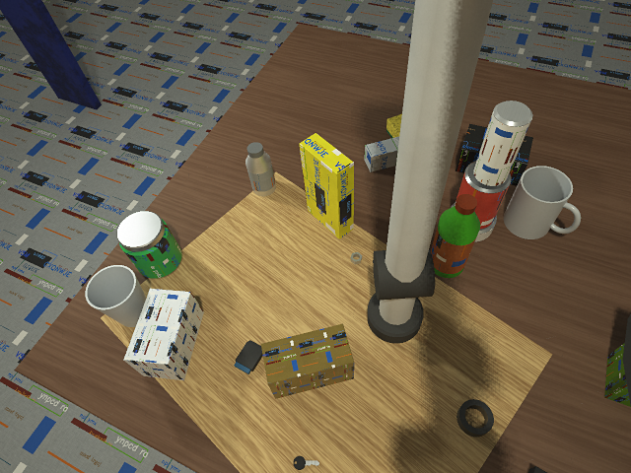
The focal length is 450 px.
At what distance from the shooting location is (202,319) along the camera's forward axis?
0.789 meters

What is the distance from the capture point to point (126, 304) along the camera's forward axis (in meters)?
0.718

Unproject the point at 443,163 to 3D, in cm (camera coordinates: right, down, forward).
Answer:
(12.0, -6.9, 42.3)

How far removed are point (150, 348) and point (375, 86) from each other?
80.0 centimetres

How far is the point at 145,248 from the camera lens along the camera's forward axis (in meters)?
0.765

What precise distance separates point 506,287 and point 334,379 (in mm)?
343

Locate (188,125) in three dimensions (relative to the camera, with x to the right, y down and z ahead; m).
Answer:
(-0.638, -0.559, 2.272)

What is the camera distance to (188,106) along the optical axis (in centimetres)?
235.4

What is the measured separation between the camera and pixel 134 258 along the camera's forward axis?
78.1 cm

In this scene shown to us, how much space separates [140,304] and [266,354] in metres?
0.247

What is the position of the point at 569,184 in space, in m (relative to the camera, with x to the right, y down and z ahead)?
(0.435, -0.089, 0.772)

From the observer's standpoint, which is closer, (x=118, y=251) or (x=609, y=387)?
(x=609, y=387)

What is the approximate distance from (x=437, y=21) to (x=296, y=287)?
1.870 feet

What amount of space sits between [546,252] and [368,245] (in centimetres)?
32.3

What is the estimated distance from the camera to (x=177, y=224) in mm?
913

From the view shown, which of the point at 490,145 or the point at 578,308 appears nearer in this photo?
the point at 490,145

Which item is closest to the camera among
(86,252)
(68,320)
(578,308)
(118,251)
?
(578,308)

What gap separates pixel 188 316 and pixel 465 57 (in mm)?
572

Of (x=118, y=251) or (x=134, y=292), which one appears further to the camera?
(x=118, y=251)

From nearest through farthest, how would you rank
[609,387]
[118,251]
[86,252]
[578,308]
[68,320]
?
[609,387] → [578,308] → [68,320] → [118,251] → [86,252]

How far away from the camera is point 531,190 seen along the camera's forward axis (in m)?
0.846

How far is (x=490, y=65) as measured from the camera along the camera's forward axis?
113.2cm

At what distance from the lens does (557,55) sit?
94.22 inches
